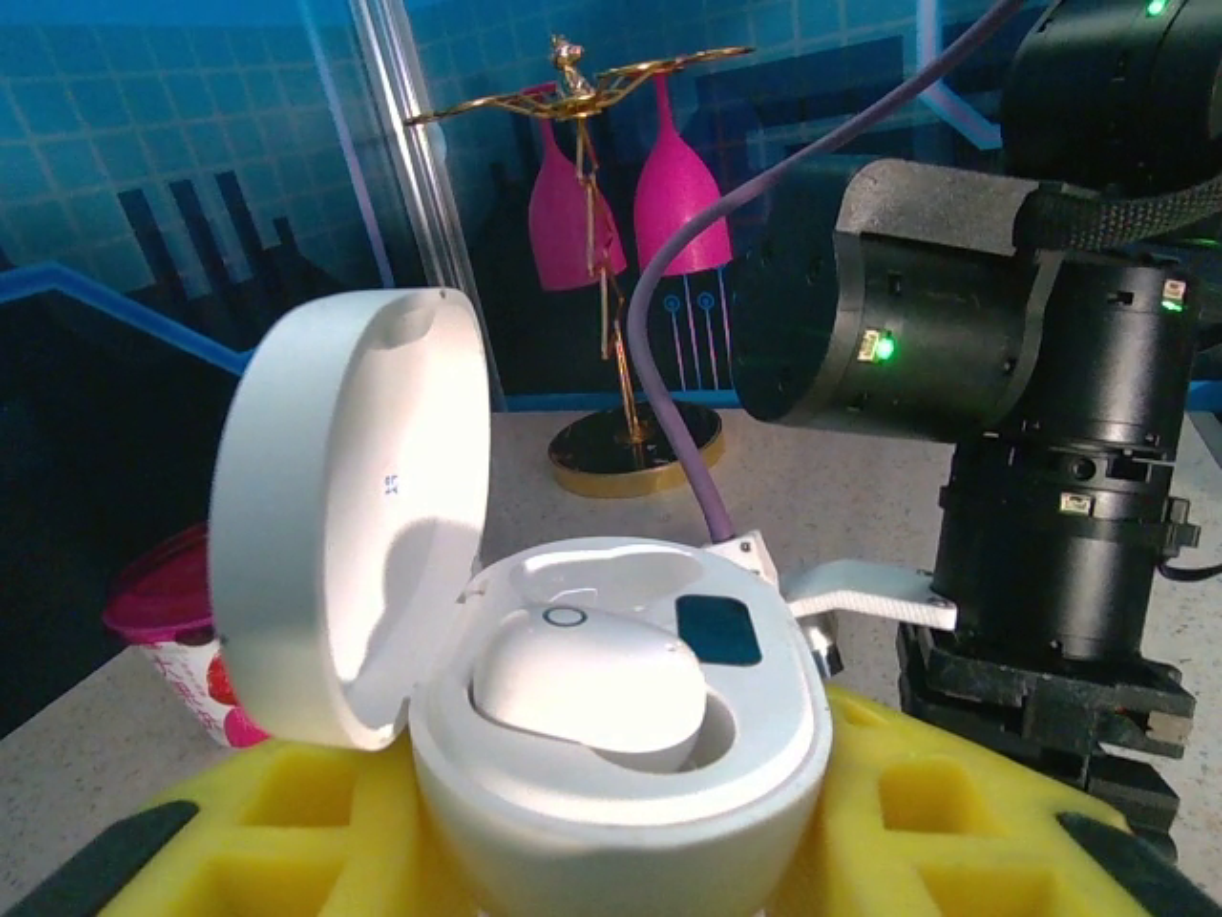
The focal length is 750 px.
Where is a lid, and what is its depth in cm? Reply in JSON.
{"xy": [350, 486], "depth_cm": 7.5}
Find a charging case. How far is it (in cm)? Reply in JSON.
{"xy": [358, 610], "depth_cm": 7.3}
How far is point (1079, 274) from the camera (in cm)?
19.5
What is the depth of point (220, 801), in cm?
6.1
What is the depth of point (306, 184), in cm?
68.0
